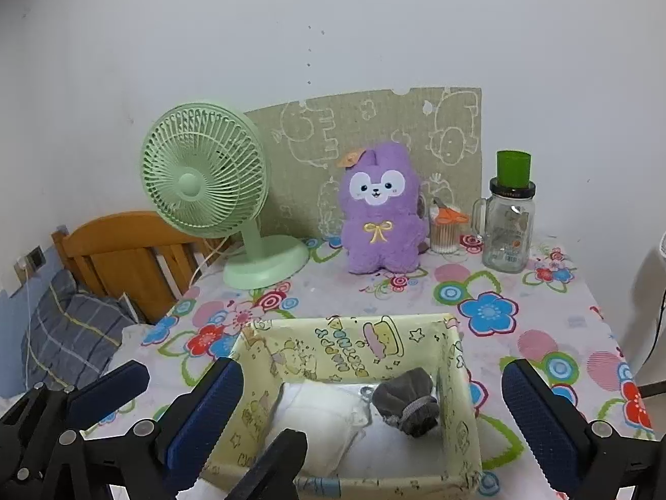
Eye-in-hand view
<question>Suppose the green desk fan gets towed away from the purple plush toy. Which side of the green desk fan is at the front, right or left?</question>
<answer>Left.</answer>
<question>Which would be the incorrect pick if the instruction was 'take the one on the left in this view', the purple plush toy or the green desk fan?</question>
<answer>The purple plush toy.</answer>
